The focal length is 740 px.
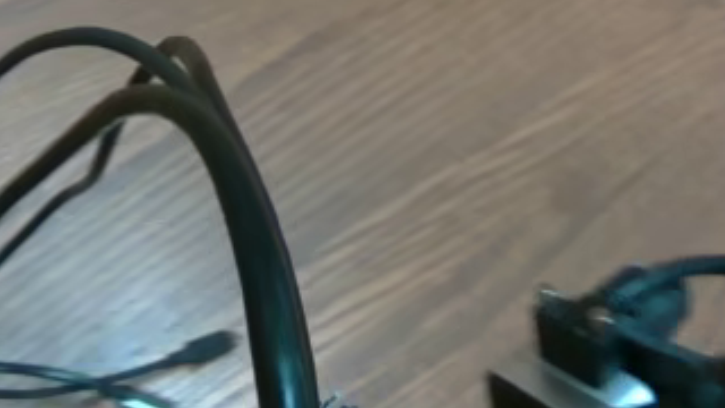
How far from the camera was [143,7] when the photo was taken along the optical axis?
1.425ft

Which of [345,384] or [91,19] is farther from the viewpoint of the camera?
[91,19]

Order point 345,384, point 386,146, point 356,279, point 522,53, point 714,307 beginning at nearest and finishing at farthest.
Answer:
point 345,384 → point 356,279 → point 386,146 → point 714,307 → point 522,53

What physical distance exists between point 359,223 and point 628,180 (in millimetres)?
206

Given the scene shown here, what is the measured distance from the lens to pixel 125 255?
1.217 ft

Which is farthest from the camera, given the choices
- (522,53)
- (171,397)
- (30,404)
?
(522,53)

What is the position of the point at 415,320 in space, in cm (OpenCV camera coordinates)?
(2.9, 6.5, 41.5)

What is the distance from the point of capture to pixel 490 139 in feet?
1.598

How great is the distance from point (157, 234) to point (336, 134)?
12.6 centimetres

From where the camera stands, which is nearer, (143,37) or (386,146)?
(143,37)

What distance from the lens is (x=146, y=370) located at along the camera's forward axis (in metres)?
0.352

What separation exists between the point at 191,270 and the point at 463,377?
6.28 inches

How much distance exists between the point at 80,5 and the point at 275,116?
0.430 feet

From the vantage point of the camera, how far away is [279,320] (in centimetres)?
7.5

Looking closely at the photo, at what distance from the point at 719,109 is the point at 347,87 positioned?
12.02 inches

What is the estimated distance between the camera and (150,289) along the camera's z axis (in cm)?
36.9

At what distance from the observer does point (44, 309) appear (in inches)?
13.64

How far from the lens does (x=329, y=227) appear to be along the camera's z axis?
0.420 metres

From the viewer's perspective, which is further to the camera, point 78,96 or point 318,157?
point 318,157

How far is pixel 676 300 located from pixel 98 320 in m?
0.262

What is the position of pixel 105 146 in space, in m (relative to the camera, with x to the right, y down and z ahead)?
(-0.139, -0.031, 0.389)

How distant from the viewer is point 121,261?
369mm

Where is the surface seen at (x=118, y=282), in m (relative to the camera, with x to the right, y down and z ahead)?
(-0.123, 0.039, 0.365)
